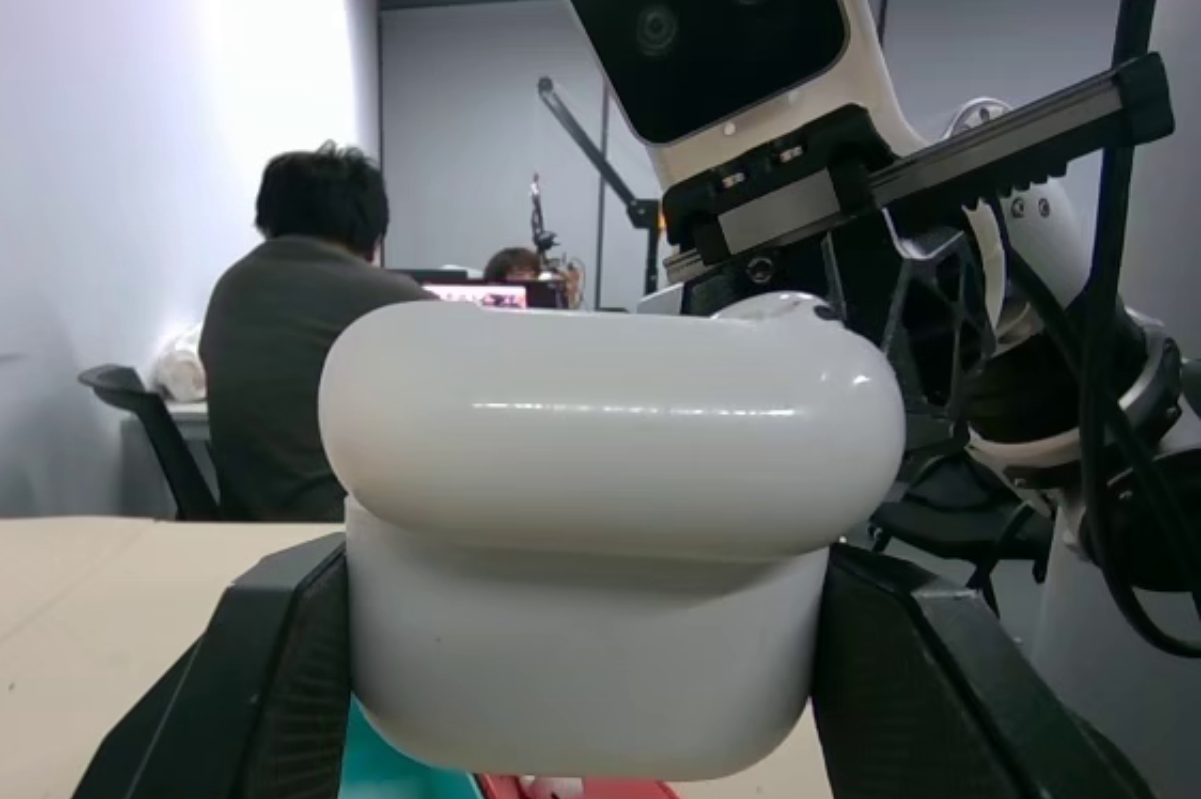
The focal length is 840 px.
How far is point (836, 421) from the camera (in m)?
0.075
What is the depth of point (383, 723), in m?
0.091
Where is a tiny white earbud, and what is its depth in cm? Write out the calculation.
Pixel: (552, 793)
Endpoints: (521, 790), (581, 793)
Span in pixels = sqrt((581 - 521)**2 + (793 - 790)**2) = 60 px
Physical span ~ 2.1 cm
Depth = focal length * physical span / span in pixels = 840 * 2.1 / 60 = 29.4 cm
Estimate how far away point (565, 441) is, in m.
0.074
